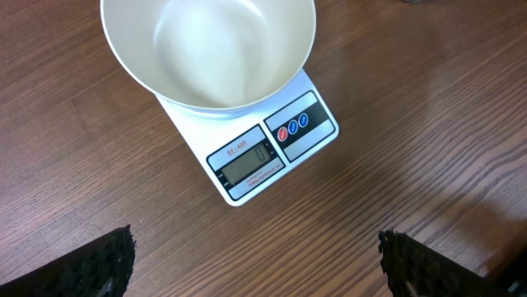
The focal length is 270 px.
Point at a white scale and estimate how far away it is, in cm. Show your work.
Pixel: (249, 148)
Opposite edges: (195, 154), (309, 79)
Apparent span = sqrt((309 - 195)^2 + (154 - 79)^2) = 136 px
Actual span ≈ 14.9 cm
Distance = focal length * actual span / apparent span = 270 * 14.9 / 136 = 29.6 cm
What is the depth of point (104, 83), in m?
0.287
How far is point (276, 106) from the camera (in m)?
0.291
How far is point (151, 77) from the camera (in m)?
0.240
